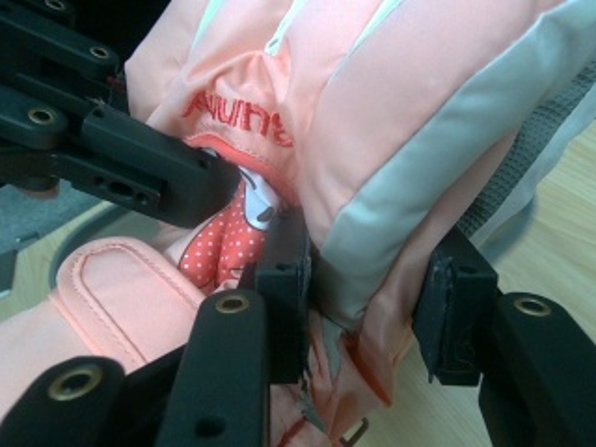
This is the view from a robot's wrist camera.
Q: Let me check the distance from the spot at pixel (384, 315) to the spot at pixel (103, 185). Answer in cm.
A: 7.2cm
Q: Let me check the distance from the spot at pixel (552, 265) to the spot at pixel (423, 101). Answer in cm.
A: 28.8cm
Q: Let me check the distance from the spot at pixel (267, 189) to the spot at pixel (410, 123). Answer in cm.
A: 4.1cm
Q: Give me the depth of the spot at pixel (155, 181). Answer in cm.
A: Roughly 10.2cm from the viewpoint.
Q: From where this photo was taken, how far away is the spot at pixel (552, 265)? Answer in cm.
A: 29.0cm from the camera.
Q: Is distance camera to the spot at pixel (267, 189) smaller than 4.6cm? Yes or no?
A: no
